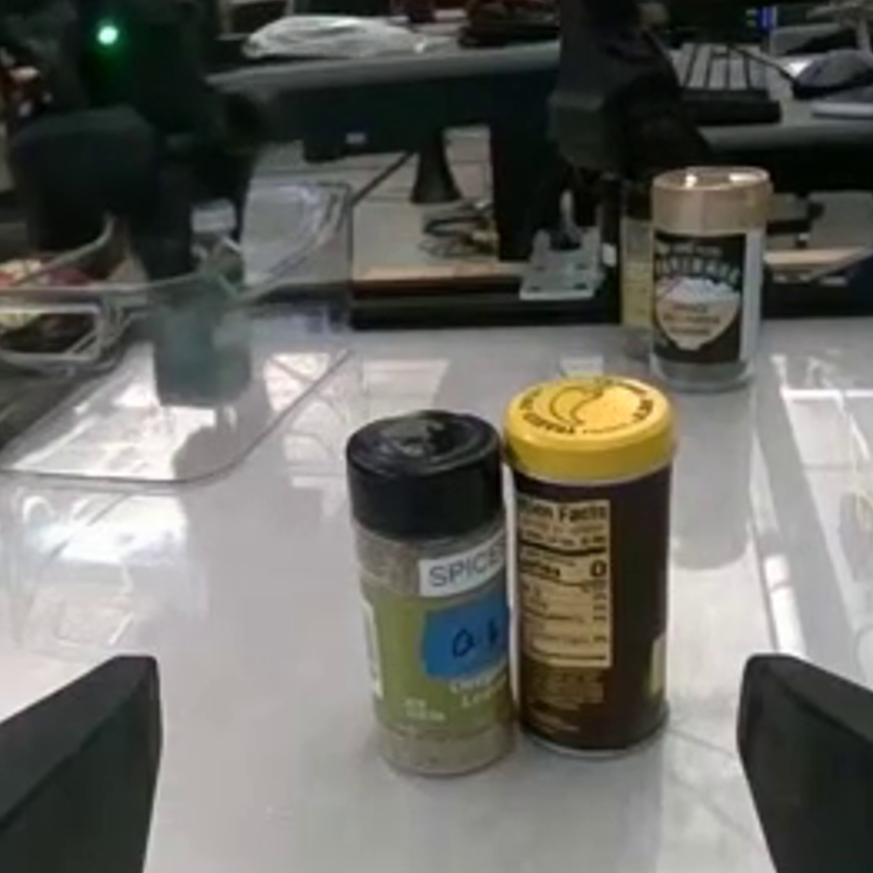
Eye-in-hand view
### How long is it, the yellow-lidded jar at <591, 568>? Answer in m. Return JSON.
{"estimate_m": 0.115}

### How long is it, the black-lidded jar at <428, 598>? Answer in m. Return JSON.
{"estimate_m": 0.112}

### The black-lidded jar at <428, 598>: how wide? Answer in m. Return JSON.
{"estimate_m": 0.042}

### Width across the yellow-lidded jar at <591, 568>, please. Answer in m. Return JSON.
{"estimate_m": 0.044}

